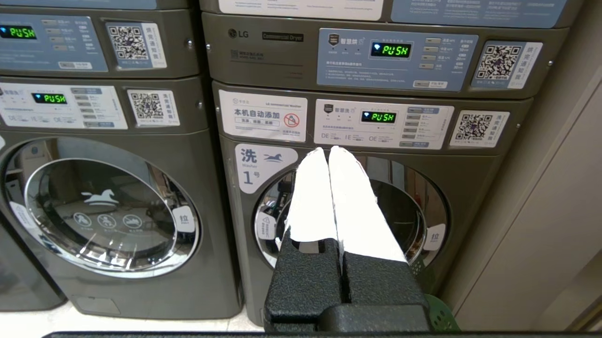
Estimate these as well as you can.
Which is closest to the camera between the dryer drum located at (111, 212) and the label located at (260, 116)? label
The green laundry basket located at (444, 323) — depth (m)? Roughly is fine. Digits only. 0.97
From the image, estimate how long the label located at (260, 116) really is. I need it in m. Roughly is fine. Digits only. 0.19
